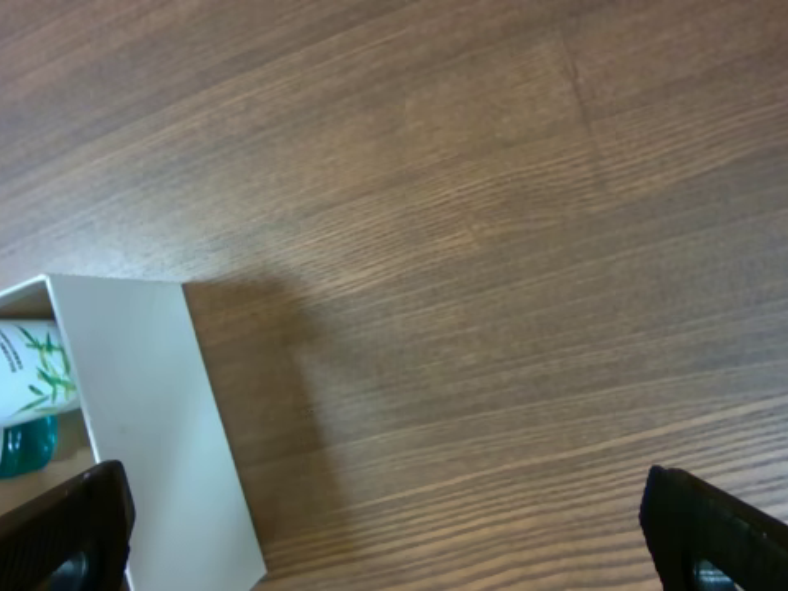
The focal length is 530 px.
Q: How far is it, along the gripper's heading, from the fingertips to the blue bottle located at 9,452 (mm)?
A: 174 mm.
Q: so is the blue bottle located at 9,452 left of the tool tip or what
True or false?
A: True.
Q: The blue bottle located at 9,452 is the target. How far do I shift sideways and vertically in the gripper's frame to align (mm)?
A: Left by 235 mm and down by 146 mm.
